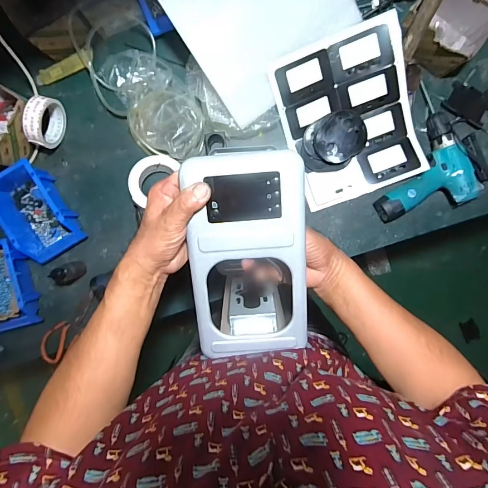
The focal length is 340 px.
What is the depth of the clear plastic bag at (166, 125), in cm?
70.4
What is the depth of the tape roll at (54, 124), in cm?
68.3
